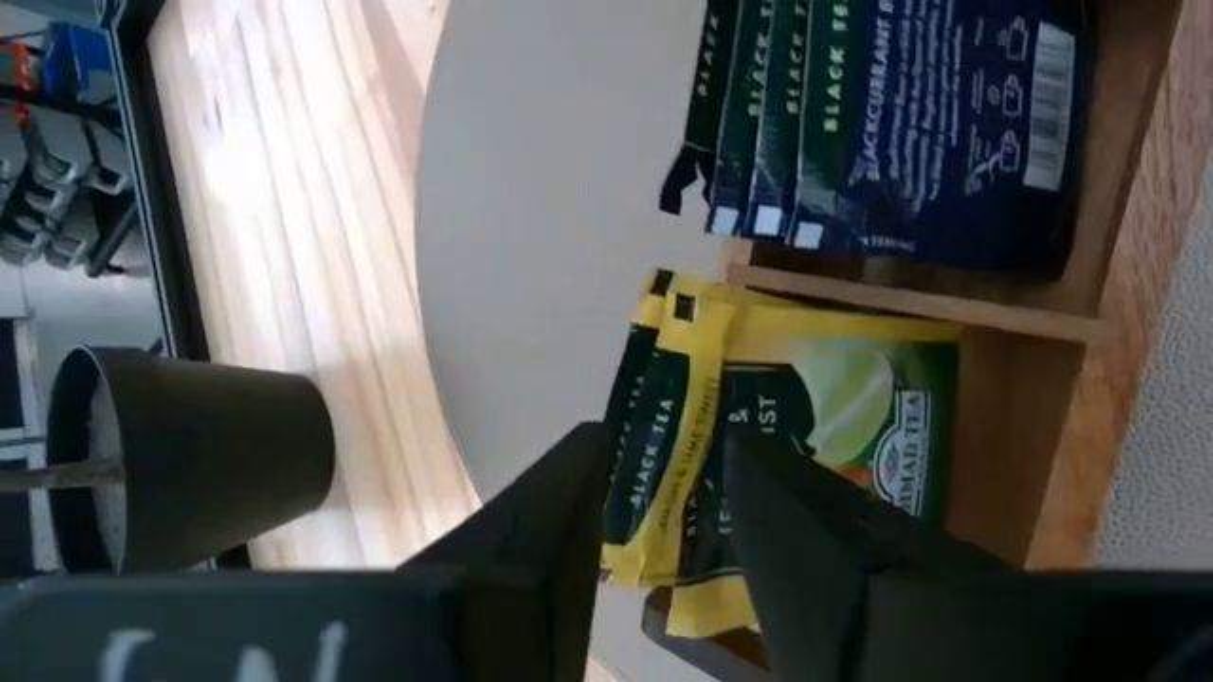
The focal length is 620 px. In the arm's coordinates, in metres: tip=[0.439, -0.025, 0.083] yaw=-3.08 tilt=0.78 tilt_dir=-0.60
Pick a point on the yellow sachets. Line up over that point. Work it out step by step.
Yellow sachets: pixel (774, 394)
Going straight down, the gripper lands at: (695, 450)
Offset right in the image: about 0.011 m
Offset up in the image: about 0.010 m
Image right, in the arm's axes = (cos(yaw), sin(yaw)) = (cos(-3.08), sin(-3.08)) = (-0.998, -0.062)
Image up, in the arm's axes = (-sin(yaw), cos(yaw)) = (0.062, -0.998)
Move = offset right * image right + offset up * image up = 0.011 * (-0.998, -0.062) + 0.010 * (0.062, -0.998) = (-0.010, -0.011) m
Goal = tip + move = (0.439, -0.025) + (-0.010, -0.011) = (0.429, -0.036) m
Distance to move = sqrt((-0.010)^2 + (-0.011)^2) = 0.015 m
Lined up before moving (within 0.02 m)? 0.015 < 0.02, so yes
